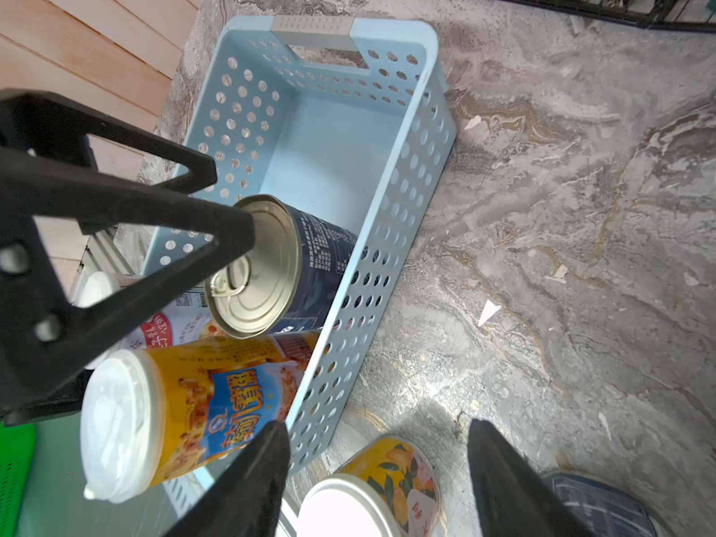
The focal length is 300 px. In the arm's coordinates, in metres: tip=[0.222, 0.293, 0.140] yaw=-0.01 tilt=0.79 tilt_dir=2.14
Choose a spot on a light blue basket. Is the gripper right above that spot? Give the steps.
Light blue basket: pixel (336, 138)
Going straight down, the gripper lands at: (472, 373)
Error right in the picture: about -0.119 m
Error up in the picture: about 0.194 m
Picture right, in the arm's axes = (cos(yaw), sin(yaw)) = (cos(-0.01), sin(-0.01)) = (1.000, -0.010)
Picture up, in the arm's axes = (-sin(yaw), cos(yaw)) = (0.010, 1.000)
Move = error right * picture right + error up * picture up = -0.119 * (1.000, -0.010) + 0.194 * (0.010, 1.000) = (-0.117, 0.195) m
New position = tip + move = (0.222, 0.293) + (-0.117, 0.195) = (0.105, 0.488) m
Length of the move = sqrt((-0.117)^2 + 0.195^2) = 0.227 m
Lined up (within 0.02 m)? 0.227 >= 0.02, so no
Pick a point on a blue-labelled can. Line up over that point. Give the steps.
Blue-labelled can: pixel (270, 293)
Going straight down, the gripper lands at: (472, 373)
Error right in the picture: about -0.078 m
Error up in the picture: about 0.045 m
Picture right, in the arm's axes = (cos(yaw), sin(yaw)) = (cos(-0.01), sin(-0.01)) = (1.000, -0.010)
Picture up, in the arm's axes = (-sin(yaw), cos(yaw)) = (0.010, 1.000)
Move = error right * picture right + error up * picture up = -0.078 * (1.000, -0.010) + 0.045 * (0.010, 1.000) = (-0.078, 0.046) m
New position = tip + move = (0.222, 0.293) + (-0.078, 0.046) = (0.144, 0.339) m
Length of the move = sqrt((-0.078)^2 + 0.046^2) = 0.091 m
Lined up to begin with (within 0.02 m)? 0.091 >= 0.02, so no
